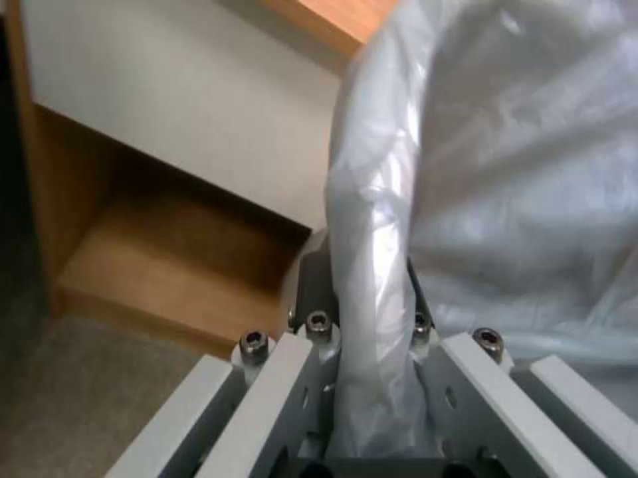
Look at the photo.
- Estimate the camera's range to the spot at (167, 62). Use a full sentence.
- Seen from the camera, the spot at (167, 62) lies at a depth of 26.1 centimetres.
- Which one is more distant from the lens: the spot at (278, 44) or the spot at (39, 358)? Use a full sentence.
- In terms of distance to the camera, between the spot at (278, 44) and the spot at (39, 358) the larger belongs to the spot at (39, 358).
- Determine whether the spot at (72, 250) is positioned farther from the camera than the spot at (188, 32). Write 1 for yes and 0 for no.
- 1
- Depth estimate for the spot at (86, 337), please. Tell me briefly.
- The spot at (86, 337) sits 47.0 centimetres from the camera.
- If you stretched a string from the spot at (278, 44) straight to the spot at (72, 250), how long would it be? Use a full sentence.
- The distance from the spot at (278, 44) to the spot at (72, 250) is 38.9 centimetres.
- Please compute the straight-line distance between the spot at (167, 62) and the spot at (188, 32). Use a full sentence.
- Measured point to point, the spot at (167, 62) and the spot at (188, 32) are 2.8 centimetres apart.
